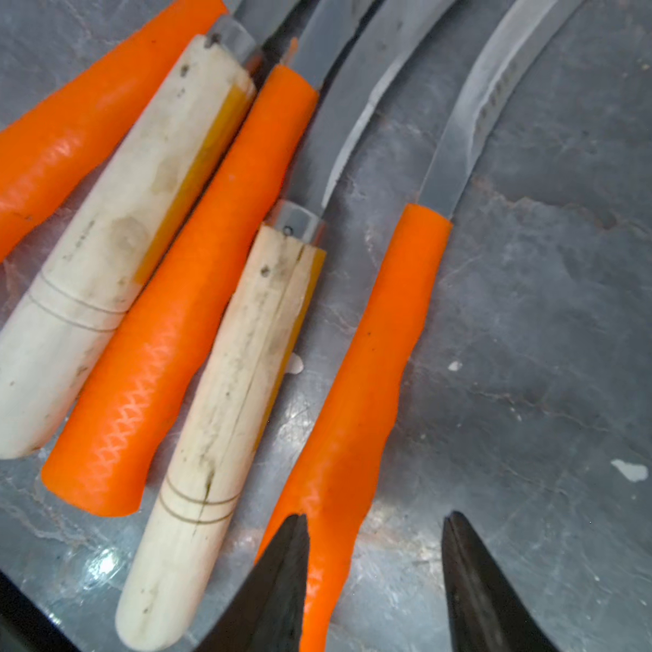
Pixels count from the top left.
Relative move from jaws to the long blade near column 401, row 23 in m? Reply in plain English.

Approximately 0.007 m to the right, 0.116 m up and 0.080 m forward.

Relative move from jaws to the orange handle near column 158, row 349 in m? Reply in plain English.

Approximately 0.069 m to the left, 0.031 m up and 0.036 m forward.

How far should you strafe to line up with the wooden handle near column 202, row 485 in m? Reply in plain English.

I'd say 0.053 m to the left.

